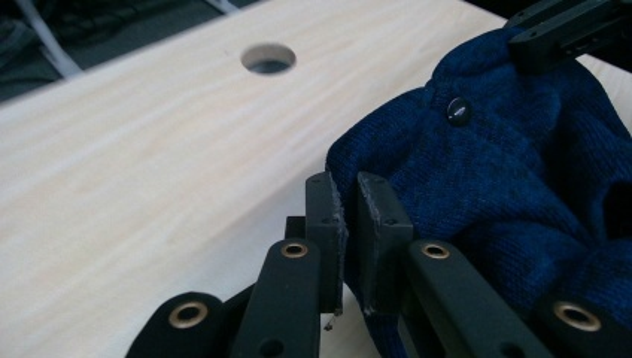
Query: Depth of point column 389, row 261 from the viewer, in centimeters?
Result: 7.6 cm
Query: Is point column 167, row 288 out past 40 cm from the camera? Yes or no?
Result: no
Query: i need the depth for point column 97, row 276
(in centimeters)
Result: 17.3 cm
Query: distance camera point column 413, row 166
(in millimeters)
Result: 113 mm
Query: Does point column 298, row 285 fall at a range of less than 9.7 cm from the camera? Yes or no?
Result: yes
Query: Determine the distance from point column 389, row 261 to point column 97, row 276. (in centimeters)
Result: 17.0 cm
